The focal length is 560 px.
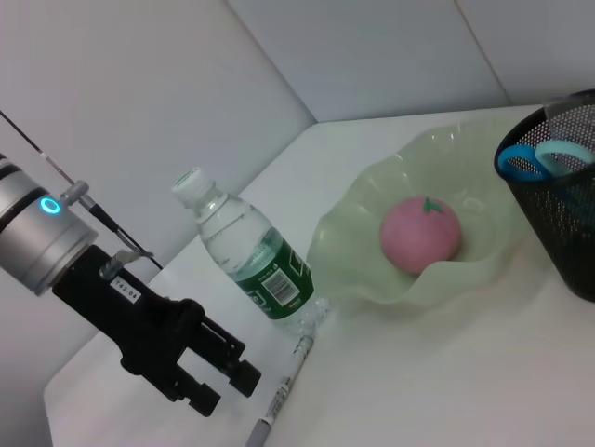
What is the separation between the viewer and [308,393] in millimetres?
451

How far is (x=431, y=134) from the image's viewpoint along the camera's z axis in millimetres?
528

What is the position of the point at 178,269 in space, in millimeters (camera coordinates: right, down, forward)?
(-189, 67, 847)

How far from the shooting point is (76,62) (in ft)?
2.639

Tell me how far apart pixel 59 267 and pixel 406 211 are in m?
0.261

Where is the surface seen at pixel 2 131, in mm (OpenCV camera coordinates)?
(-410, -127, 774)

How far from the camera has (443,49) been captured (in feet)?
2.064

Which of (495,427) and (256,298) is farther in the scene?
(256,298)

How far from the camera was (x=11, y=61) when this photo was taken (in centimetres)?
77.0

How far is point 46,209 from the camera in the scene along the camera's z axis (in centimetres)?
40.0

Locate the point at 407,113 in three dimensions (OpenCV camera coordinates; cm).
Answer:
(14.0, -15.1, 76.3)

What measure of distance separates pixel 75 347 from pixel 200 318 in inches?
19.97

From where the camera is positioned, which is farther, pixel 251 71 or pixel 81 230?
pixel 251 71

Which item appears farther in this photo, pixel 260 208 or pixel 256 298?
pixel 260 208

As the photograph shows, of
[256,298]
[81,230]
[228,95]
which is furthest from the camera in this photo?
[228,95]

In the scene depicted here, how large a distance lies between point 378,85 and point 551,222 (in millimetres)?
480

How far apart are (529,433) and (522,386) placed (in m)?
0.032

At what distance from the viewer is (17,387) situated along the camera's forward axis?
808mm

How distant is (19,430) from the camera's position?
2.672 feet

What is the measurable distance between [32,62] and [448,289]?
2.168 ft

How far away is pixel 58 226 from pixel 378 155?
1.386 feet

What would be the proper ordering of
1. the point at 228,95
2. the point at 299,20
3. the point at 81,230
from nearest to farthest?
the point at 81,230 → the point at 299,20 → the point at 228,95

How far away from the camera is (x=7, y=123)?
77.7 cm
